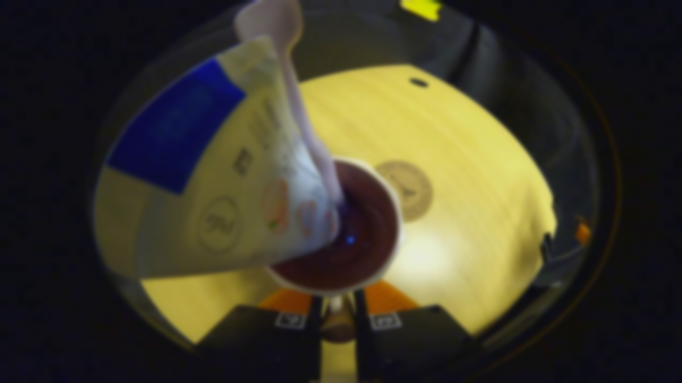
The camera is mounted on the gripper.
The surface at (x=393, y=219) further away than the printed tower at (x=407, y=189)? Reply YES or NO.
NO.
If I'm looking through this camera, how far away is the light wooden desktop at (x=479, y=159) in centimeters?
23.7 centimetres.
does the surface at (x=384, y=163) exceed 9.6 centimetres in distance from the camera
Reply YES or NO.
YES.
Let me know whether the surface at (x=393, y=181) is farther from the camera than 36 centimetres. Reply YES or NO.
NO.
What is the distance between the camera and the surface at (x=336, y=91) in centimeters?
28.6 centimetres.
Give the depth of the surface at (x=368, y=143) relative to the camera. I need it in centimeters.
24.3 centimetres.
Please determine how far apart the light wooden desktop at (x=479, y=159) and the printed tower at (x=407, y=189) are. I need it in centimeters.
18.7 centimetres.
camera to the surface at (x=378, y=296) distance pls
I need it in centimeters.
8.5 centimetres.
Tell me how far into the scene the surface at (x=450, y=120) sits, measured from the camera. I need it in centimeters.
26.9 centimetres.
